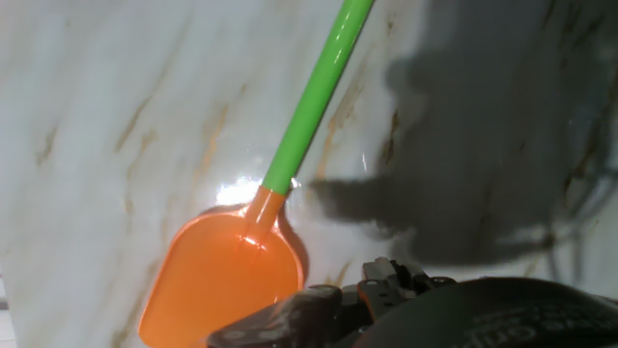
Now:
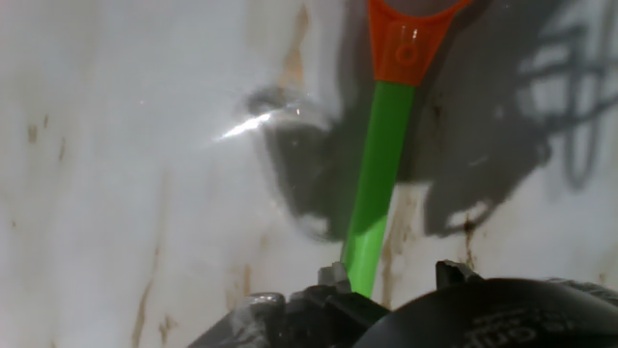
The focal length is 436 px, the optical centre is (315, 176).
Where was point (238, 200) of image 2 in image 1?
[234, 51]
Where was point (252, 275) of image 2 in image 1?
[227, 113]
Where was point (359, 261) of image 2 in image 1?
[310, 102]
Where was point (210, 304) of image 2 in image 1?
[188, 128]
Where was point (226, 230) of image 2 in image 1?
[219, 72]
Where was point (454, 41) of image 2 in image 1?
out of view
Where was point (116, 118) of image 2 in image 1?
out of view
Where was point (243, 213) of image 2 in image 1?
[236, 62]
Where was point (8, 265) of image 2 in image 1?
[49, 54]
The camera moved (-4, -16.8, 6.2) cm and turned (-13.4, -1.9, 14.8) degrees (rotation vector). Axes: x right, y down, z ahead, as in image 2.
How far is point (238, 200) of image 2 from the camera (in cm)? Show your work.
Same point in image 1: (234, 51)
Lens distortion: small
With the camera's turn undone = (234, 51) rotated by (13.4, 1.9, -14.8) degrees = (196, -40)
Shift in y = -40 - 200 = -240 px
Pixels from centre = -40 - 176 = -216 px
Depth = (focal length · move down - pixels from centre · move ahead) / shift = (436 · (-16.8) - (-216) · 6.2) / (-240) = (-7324.8 - (-1339.2)) / (-240) = -5985.6 / (-240) = 24.9 cm
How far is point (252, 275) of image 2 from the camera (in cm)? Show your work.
Same point in image 1: (227, 113)
Lens distortion: small
With the camera's turn undone = (227, 113) rotated by (13.4, 1.9, -14.8) degrees = (210, 30)
Shift in y = 30 - 275 = -245 px
Pixels from centre = 30 - 176 = -146 px
Depth = (focal length · move down - pixels from centre · move ahead) / shift = (436 · (-16.8) - (-146) · 6.2) / (-245) = (-7324.8 - (-905.2)) / (-245) = -6419.6 / (-245) = 26.2 cm
